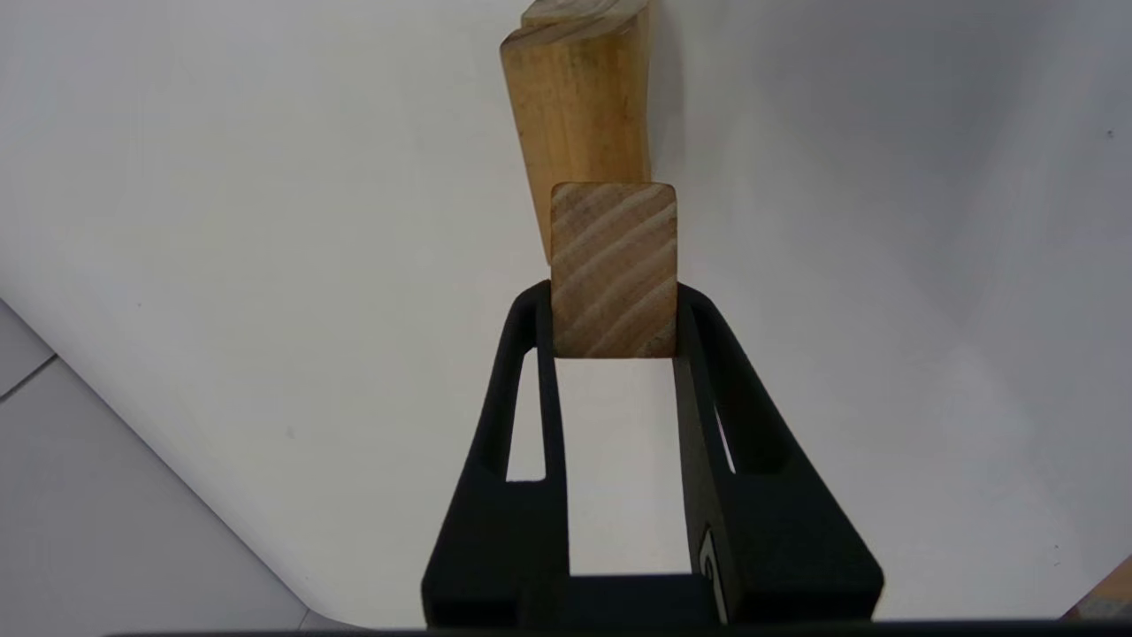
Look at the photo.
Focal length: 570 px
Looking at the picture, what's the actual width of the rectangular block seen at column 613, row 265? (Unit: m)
0.024m.

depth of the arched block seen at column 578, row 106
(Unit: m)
0.125m.

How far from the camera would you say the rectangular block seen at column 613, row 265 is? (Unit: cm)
11.0cm.

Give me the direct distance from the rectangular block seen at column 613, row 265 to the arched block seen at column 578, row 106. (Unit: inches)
1.6in.

